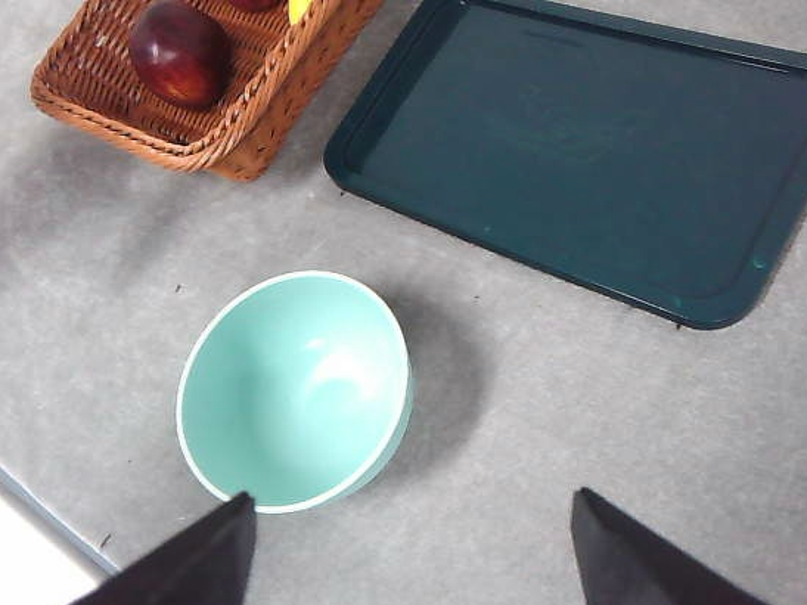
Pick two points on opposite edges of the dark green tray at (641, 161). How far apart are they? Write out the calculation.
Real size ≈ 26.6 cm
Edges: (390, 51), (802, 209)
Size in the image = sqrt((802 - 390)^2 + (209 - 51)^2) = 441 px
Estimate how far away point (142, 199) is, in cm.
46.9
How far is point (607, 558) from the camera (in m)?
0.102
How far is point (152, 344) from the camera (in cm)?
42.0
